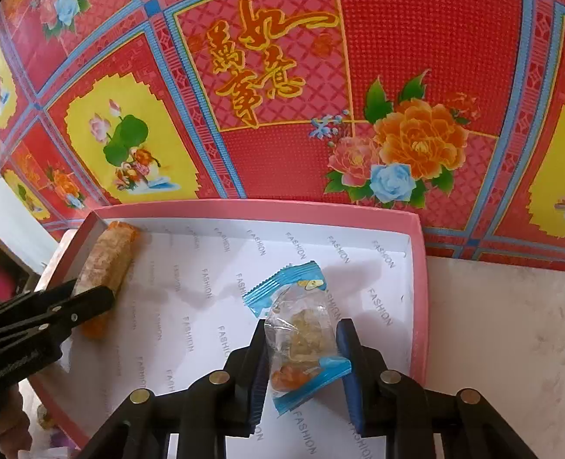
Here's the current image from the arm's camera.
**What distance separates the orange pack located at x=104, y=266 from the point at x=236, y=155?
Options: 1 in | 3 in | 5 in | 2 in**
5 in

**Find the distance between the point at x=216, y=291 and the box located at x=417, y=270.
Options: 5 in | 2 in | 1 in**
5 in

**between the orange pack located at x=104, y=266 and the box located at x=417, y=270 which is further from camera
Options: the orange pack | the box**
the orange pack

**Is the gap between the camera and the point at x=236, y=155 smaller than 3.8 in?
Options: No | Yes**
No

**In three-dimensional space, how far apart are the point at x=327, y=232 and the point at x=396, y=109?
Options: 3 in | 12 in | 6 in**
3 in

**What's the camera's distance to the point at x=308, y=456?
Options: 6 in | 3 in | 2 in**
3 in

